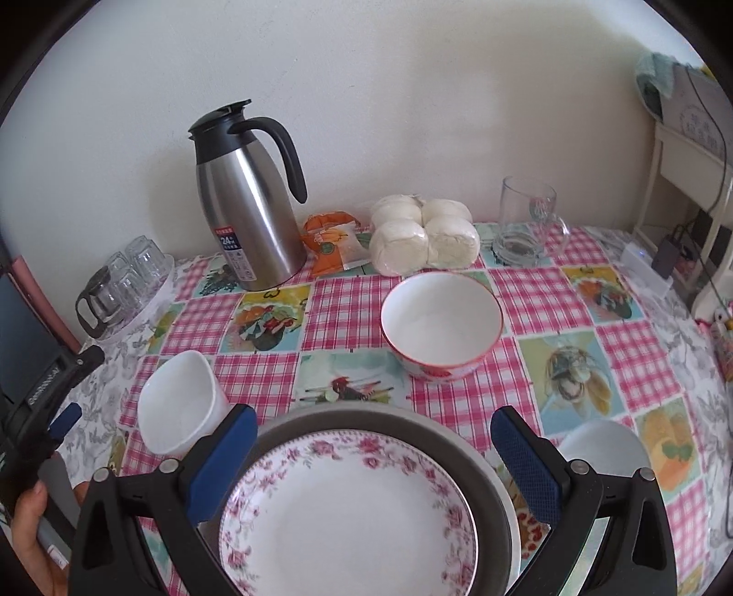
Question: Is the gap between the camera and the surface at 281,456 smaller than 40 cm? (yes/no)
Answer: yes

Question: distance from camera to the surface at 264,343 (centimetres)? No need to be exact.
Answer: approximately 34 cm

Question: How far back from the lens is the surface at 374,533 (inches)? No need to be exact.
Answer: approximately 7 in

